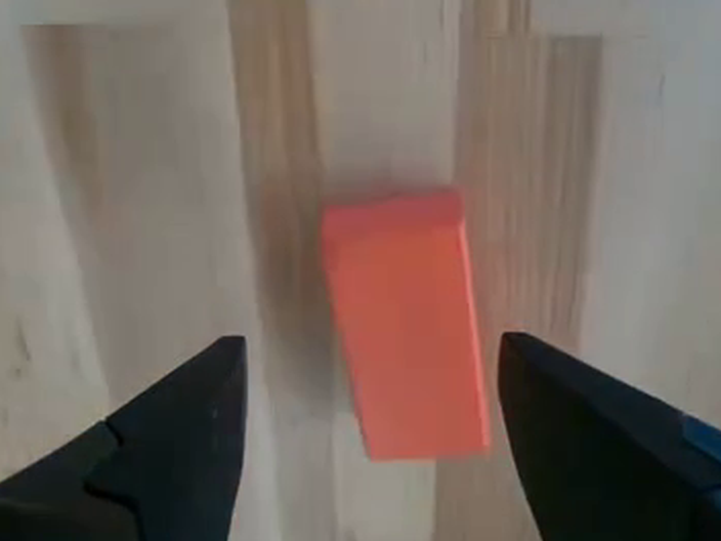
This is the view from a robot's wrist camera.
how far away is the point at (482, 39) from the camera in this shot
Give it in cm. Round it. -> 13 centimeters
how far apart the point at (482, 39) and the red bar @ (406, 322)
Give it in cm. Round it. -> 6 centimeters
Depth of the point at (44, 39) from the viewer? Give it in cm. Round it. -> 13 centimeters
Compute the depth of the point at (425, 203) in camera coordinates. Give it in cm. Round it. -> 14 centimeters
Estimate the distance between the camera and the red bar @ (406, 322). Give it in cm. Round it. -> 14 centimeters
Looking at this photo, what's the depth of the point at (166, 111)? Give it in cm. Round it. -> 14 centimeters
